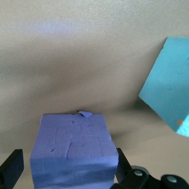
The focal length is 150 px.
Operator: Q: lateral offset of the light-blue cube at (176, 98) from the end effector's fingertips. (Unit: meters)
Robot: Around 0.073 m to the right.
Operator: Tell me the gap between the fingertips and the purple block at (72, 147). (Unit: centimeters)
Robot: I'd put it at 5.9 cm.
